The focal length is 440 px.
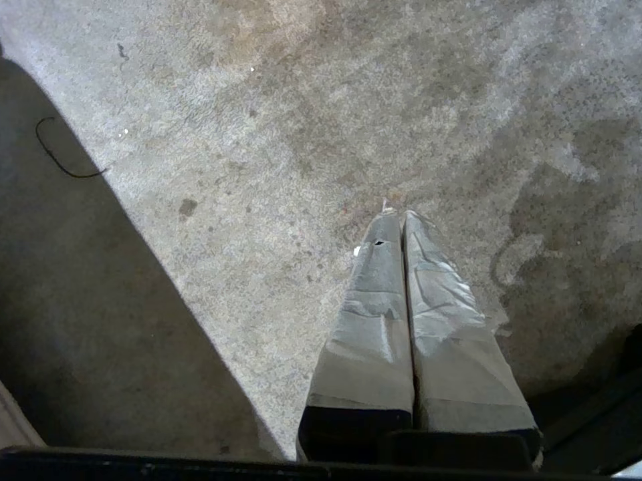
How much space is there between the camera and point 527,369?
0.516 metres

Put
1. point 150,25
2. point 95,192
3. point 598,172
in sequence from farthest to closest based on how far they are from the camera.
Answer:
point 95,192
point 150,25
point 598,172

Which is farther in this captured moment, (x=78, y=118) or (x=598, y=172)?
(x=78, y=118)

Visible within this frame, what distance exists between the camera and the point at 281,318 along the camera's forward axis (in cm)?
54.7

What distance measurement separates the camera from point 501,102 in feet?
1.553

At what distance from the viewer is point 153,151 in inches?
21.18

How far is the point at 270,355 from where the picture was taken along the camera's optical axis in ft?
1.826

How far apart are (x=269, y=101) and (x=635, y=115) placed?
0.414 m

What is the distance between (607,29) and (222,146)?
0.451m

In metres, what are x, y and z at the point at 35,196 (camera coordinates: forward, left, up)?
(0.569, 0.352, 0.055)

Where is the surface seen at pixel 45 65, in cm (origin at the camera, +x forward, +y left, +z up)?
(54.2, 32.3, 20.7)

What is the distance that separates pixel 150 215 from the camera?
55.1 cm

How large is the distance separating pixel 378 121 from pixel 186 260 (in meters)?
0.289

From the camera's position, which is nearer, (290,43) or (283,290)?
(290,43)

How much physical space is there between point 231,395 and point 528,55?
545mm

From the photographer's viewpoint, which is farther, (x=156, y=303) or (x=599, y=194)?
(x=156, y=303)

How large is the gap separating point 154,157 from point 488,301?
43.8cm

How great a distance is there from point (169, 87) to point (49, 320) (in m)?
0.341

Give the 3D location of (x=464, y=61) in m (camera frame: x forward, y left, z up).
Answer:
(0.472, -0.161, 0.200)

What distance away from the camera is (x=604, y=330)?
495 mm

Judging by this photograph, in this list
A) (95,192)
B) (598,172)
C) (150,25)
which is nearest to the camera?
(598,172)

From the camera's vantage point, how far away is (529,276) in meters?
0.498

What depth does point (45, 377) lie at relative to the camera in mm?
606
